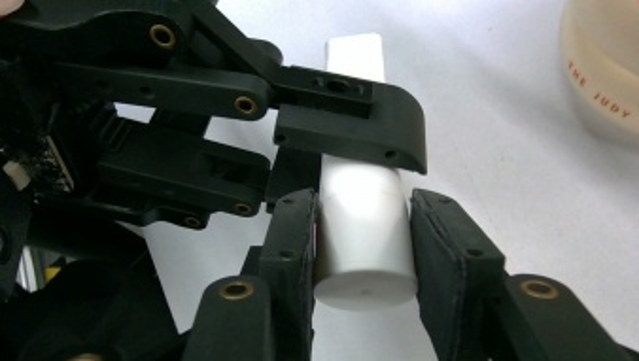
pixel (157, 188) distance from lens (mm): 134
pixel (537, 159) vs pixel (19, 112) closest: pixel (19, 112)
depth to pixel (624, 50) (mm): 125
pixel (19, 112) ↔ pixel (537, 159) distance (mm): 183
